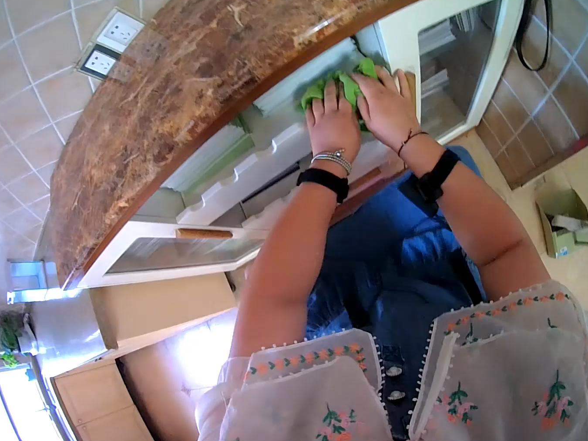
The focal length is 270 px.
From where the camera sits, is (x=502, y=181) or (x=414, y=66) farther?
(x=502, y=181)

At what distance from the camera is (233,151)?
20.95 inches

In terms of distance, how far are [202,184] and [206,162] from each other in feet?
0.183

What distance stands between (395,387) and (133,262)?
79.9cm

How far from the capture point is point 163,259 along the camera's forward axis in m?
0.876

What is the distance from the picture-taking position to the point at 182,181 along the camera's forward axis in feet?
1.825

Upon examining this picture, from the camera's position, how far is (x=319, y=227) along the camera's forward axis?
34.1 cm

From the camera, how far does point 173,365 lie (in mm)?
1504

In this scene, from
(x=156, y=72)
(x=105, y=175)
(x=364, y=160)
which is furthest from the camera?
(x=364, y=160)

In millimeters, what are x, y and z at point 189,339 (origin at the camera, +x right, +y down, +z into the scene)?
(-664, 755, 1500)

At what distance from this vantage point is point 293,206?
33.7cm

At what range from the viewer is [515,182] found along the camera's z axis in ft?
2.551

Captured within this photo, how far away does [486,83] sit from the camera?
53.0 centimetres

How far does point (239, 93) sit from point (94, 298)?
73.9 centimetres

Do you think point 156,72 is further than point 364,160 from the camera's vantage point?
No

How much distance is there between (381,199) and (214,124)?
533mm

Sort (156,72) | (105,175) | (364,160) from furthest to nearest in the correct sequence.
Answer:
1. (364,160)
2. (105,175)
3. (156,72)

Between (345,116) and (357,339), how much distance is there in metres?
0.306

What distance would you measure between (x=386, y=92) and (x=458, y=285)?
1.164 ft

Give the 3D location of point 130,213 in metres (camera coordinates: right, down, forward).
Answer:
(-0.279, -0.015, 0.396)

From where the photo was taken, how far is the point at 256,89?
0.294 metres

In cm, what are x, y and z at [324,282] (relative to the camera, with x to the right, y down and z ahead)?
(7.3, 14.3, 61.3)
